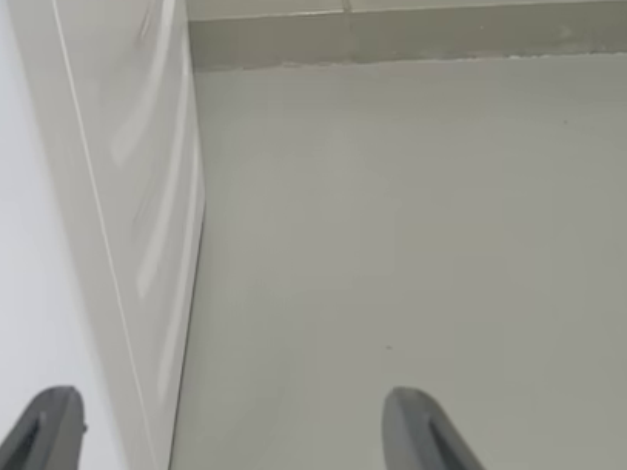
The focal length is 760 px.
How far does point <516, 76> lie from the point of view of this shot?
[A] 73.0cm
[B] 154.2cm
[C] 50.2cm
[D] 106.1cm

[D]

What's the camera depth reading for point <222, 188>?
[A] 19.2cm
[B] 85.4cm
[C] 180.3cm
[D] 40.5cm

[B]

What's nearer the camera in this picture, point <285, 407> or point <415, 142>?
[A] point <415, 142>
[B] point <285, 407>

[B]

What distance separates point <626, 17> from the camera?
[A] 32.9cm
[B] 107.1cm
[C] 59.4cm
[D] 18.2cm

[B]

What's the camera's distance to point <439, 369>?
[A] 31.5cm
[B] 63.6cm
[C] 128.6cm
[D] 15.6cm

[B]

